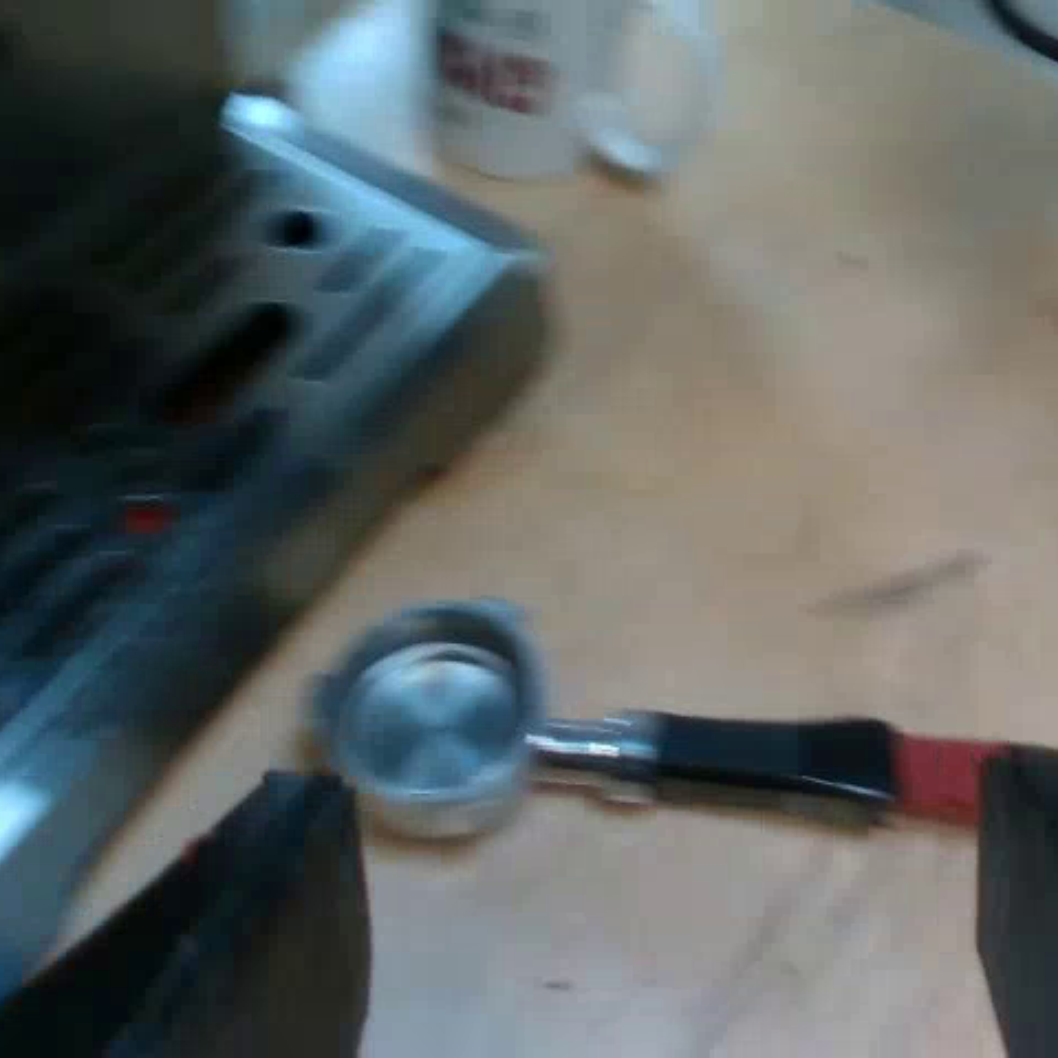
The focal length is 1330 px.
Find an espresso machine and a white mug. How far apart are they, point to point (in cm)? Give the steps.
Espresso machine: at (212, 331), depth ~ 39.2 cm
White mug: at (530, 93), depth ~ 50.3 cm
Difference in the image plane ~ 13.7 cm
Depth difference = 50.3 - 39.2 = 11.1 cm
Total distance = sqrt(difference in the image plane**2 + depth difference**2) = sqrt(13.7**2 + 11.1**2) = 17.6 cm
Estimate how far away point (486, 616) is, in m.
0.377
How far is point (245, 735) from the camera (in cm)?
38.2
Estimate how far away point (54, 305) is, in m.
0.389
